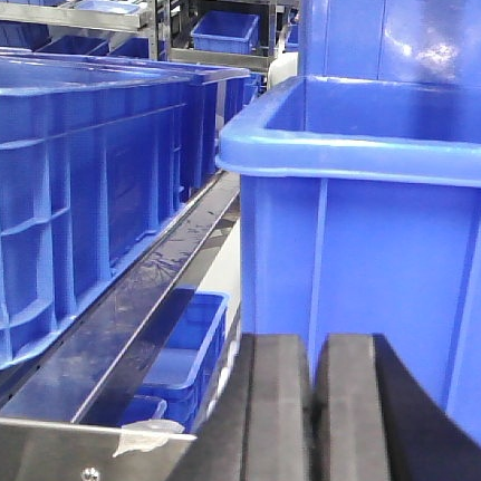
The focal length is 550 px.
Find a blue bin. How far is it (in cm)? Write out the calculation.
Location: (221, 30)
Endpoints: (194, 28), (258, 35)
Size in pixels = sqrt((258 - 194)**2 + (35 - 28)**2) = 64 px
True size ~ 31.9 cm
Distance from the camera = focal length * true size / size in pixels = 550 * 31.9 / 64 = 274.1 cm
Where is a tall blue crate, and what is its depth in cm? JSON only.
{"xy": [68, 147], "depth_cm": 35.4}
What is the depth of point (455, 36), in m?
0.647
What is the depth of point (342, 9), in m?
0.639
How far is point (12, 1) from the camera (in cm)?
238.3
